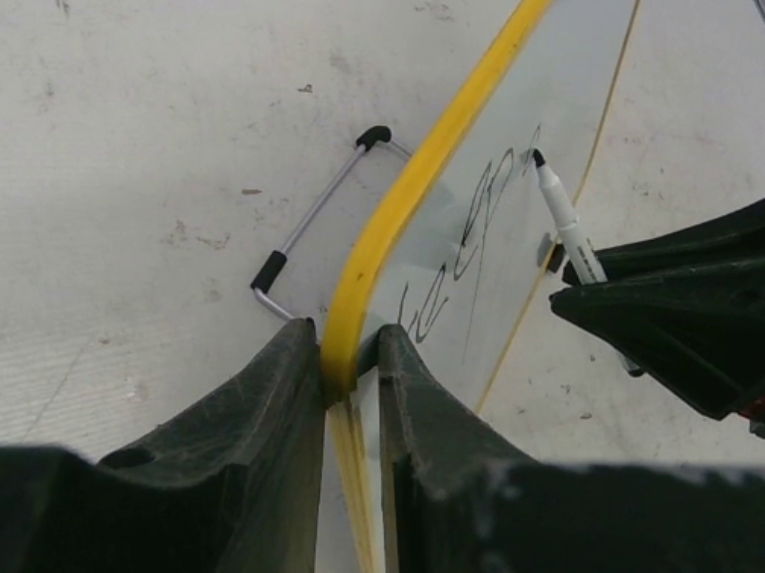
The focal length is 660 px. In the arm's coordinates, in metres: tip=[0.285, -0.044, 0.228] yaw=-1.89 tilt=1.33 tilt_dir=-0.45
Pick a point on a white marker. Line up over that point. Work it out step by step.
White marker: at (580, 253)
Where the gripper would land: (347, 335)
Offset right in the image ≈ 0.128 m
Offset up in the image ≈ 0.068 m
Image right, in the arm's axes = (cos(yaw), sin(yaw)) = (cos(-1.89), sin(-1.89)) = (-0.314, -0.949)
Image up, in the arm's axes = (-sin(yaw), cos(yaw)) = (0.949, -0.314)
Move = offset right · image right + offset up · image up = 0.128 · (-0.314, -0.949) + 0.068 · (0.949, -0.314) = (0.024, -0.143) m
Goal = tip + move = (0.285, -0.044) + (0.024, -0.143) = (0.309, -0.187) m
Distance to move = √(0.024² + (-0.143)²) = 0.145 m
Lined up before the move (within 0.02 m)? 0.145 ≥ 0.02, so no
